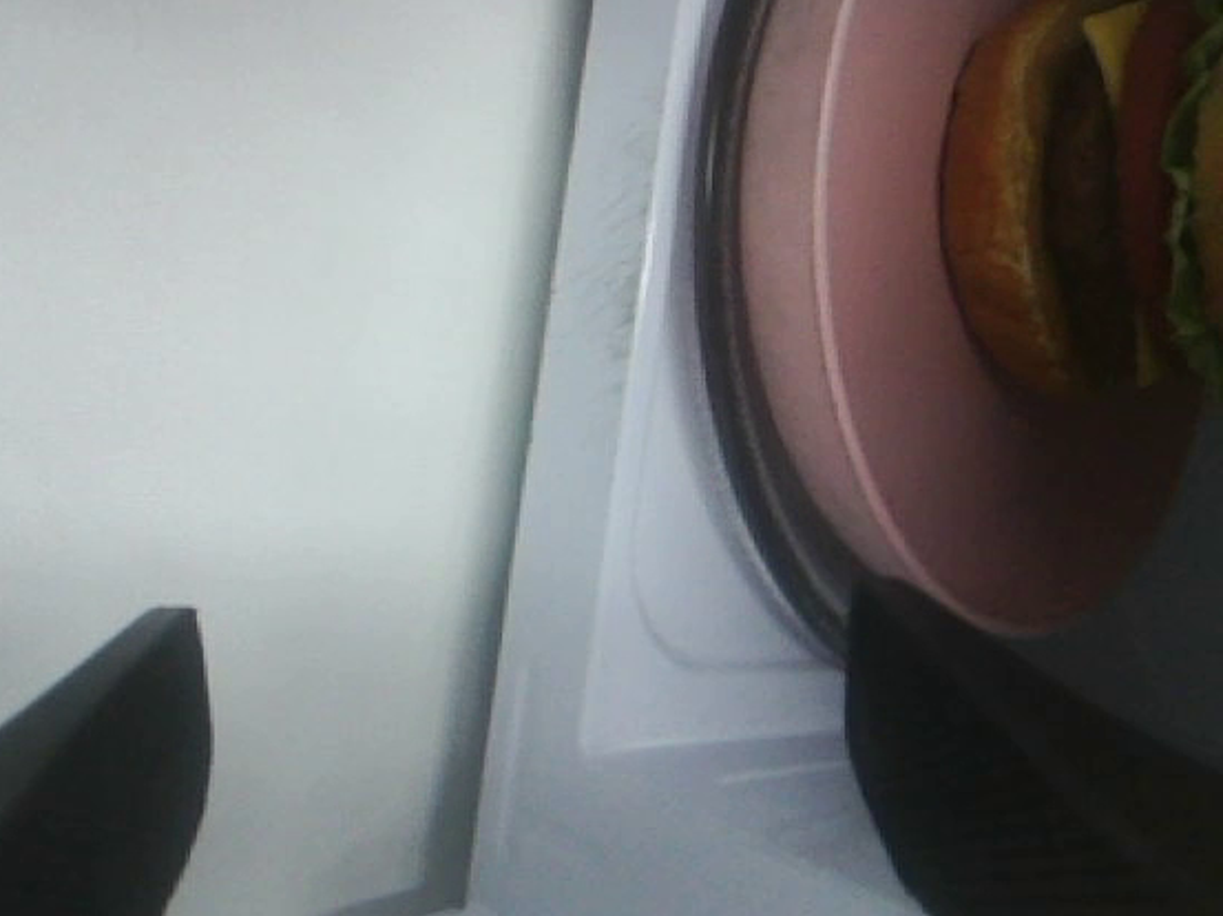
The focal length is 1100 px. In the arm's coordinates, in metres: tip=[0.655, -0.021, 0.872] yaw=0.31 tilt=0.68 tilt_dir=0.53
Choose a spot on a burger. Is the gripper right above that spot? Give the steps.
Burger: pixel (1082, 142)
Where the gripper would land: (124, 468)
Gap right in the image: about 0.182 m
Gap up in the image: about 0.060 m
Image right, in the arm's axes = (cos(yaw), sin(yaw)) = (cos(0.31), sin(0.31)) = (0.952, 0.305)
Image up, in the arm's axes = (-sin(yaw), cos(yaw)) = (-0.305, 0.952)
Move = gap right * image right + gap up * image up = 0.182 * (0.952, 0.305) + 0.060 * (-0.305, 0.952) = (0.155, 0.113) m
Target = tip + move = (0.655, -0.021) + (0.155, 0.113) = (0.810, 0.092) m
Distance to move = sqrt(0.155^2 + 0.113^2) = 0.192 m
Lined up (within 0.02 m)? 0.192 >= 0.02, so no
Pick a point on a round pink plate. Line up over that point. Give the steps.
Round pink plate: pixel (1014, 507)
Where the gripper would land: (124, 468)
Gap right in the image: about 0.189 m
Gap up in the image: about -0.027 m
Image right, in the arm's axes = (cos(yaw), sin(yaw)) = (cos(0.31), sin(0.31)) = (0.952, 0.305)
Image up, in the arm's axes = (-sin(yaw), cos(yaw)) = (-0.305, 0.952)
Move = gap right * image right + gap up * image up = 0.189 * (0.952, 0.305) + (-0.027) * (-0.305, 0.952) = (0.188, 0.032) m
Target = tip + move = (0.655, -0.021) + (0.188, 0.032) = (0.843, 0.011) m
Distance to move = sqrt(0.188^2 + 0.032^2) = 0.191 m
Lined up already (within 0.02 m)? 0.191 >= 0.02, so no
